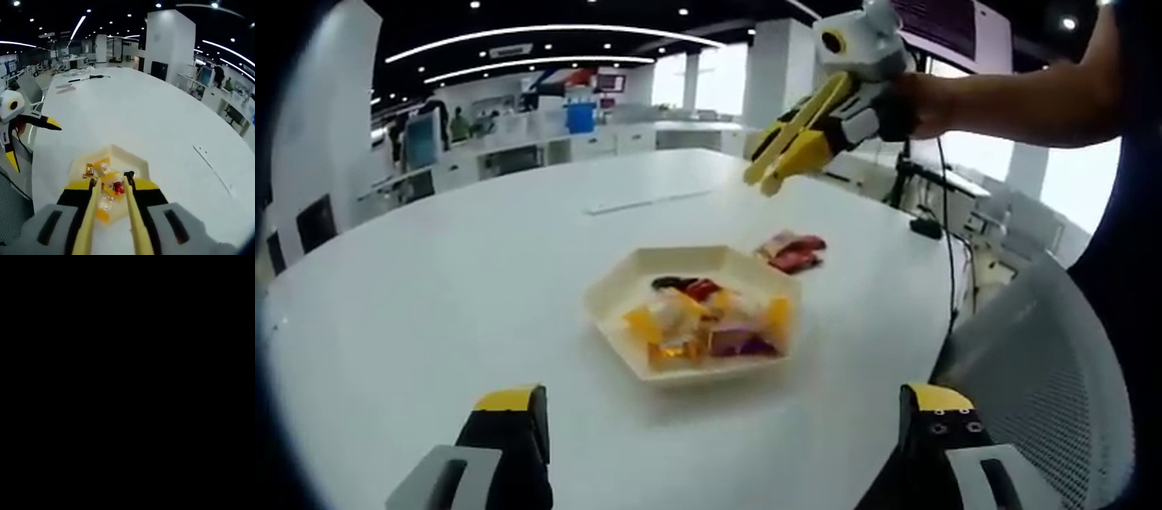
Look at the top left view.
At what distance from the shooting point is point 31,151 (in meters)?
0.281

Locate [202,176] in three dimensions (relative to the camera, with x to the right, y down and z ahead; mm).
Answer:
(265, 162, 294)

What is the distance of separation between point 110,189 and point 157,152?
0.203 metres

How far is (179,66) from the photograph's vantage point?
2404mm

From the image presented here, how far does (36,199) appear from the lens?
0.170 metres

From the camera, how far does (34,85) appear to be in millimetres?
1026

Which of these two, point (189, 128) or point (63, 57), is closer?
point (189, 128)

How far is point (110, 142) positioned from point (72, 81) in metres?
0.846

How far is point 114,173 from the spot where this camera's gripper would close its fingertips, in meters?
0.144

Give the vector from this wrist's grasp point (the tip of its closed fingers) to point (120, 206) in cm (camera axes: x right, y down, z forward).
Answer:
(-0.6, 12.4, 8.4)

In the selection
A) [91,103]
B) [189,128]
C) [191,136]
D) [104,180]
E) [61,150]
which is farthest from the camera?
[91,103]

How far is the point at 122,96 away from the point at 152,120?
26.9 centimetres

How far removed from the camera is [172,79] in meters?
2.522

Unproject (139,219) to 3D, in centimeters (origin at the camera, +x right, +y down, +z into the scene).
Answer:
(1.0, 5.5, 5.1)

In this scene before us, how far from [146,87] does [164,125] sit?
518 millimetres

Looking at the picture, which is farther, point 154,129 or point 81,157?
point 154,129

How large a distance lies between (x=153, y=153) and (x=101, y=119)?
25.7 centimetres

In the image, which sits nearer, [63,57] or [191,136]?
[191,136]

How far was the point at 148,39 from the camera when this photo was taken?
2.430 meters

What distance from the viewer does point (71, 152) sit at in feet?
1.035

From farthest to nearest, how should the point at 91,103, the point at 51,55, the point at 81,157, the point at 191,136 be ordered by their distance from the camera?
the point at 51,55, the point at 91,103, the point at 191,136, the point at 81,157

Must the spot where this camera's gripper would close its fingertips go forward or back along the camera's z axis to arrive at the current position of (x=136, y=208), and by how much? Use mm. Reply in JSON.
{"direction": "back", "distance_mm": 65}

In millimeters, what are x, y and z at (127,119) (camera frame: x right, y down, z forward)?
(-1, -36, 490)

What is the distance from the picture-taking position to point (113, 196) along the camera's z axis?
8.65 inches

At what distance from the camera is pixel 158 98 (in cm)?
73.5

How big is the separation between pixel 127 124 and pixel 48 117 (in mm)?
303

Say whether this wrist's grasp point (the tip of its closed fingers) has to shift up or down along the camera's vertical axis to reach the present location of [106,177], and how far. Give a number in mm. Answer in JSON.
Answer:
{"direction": "down", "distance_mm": 62}
